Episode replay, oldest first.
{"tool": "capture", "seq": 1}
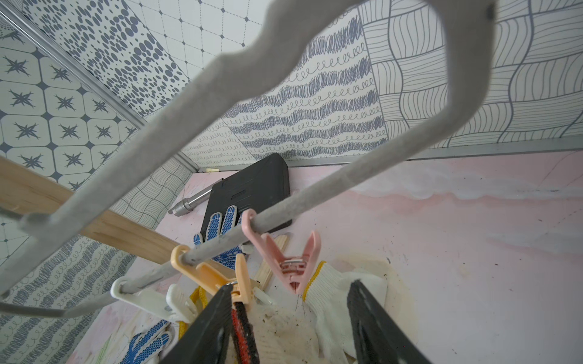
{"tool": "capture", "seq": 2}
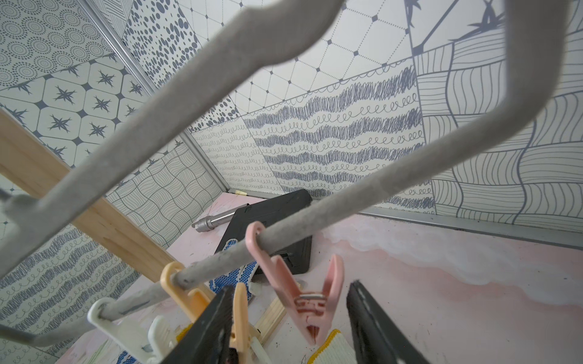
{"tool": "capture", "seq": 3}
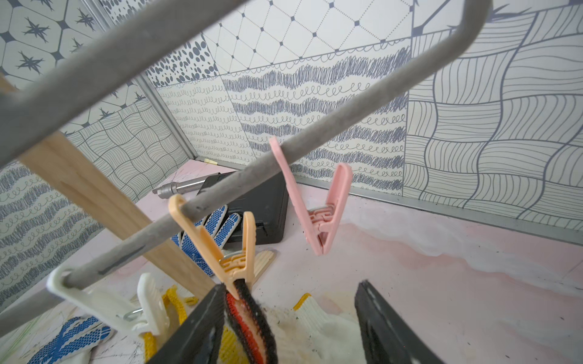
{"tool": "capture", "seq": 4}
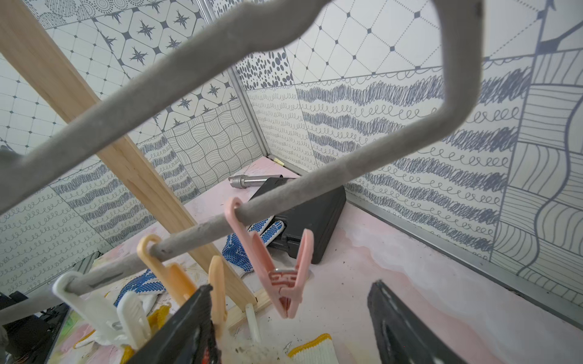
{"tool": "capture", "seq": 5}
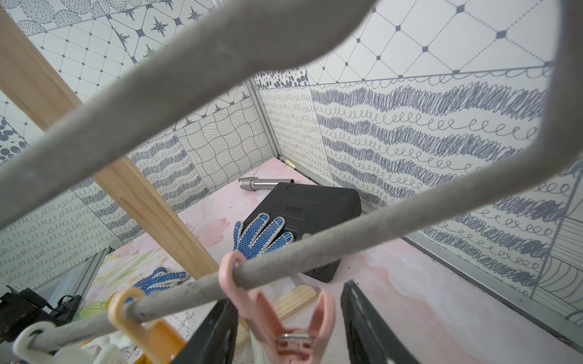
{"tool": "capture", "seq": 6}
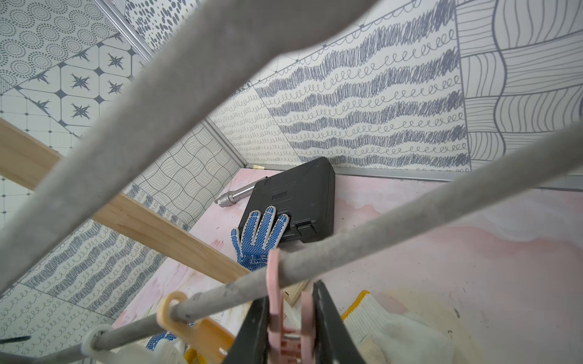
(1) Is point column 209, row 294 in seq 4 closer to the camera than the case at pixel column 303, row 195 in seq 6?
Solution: Yes
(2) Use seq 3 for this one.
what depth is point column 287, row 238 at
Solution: 417 mm
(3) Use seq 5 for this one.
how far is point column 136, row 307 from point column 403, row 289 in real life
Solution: 350 mm
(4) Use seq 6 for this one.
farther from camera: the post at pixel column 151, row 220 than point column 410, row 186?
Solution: No
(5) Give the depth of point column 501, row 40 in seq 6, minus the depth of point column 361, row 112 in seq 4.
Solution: -155 mm
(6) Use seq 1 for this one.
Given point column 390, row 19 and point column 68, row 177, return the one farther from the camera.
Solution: Point column 68, row 177
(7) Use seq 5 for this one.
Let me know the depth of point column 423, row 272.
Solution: 325 mm
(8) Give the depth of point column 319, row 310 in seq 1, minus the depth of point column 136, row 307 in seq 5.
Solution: 216 mm
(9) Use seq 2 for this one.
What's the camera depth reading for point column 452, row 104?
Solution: 267 mm
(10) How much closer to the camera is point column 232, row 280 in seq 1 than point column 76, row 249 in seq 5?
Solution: 554 mm
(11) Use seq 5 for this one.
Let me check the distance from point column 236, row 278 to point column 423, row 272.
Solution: 356 mm
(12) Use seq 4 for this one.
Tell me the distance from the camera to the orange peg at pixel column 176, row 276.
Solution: 129 mm
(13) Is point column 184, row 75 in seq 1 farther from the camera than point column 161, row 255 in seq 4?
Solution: Yes
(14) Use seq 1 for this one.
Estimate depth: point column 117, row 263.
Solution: 707 mm
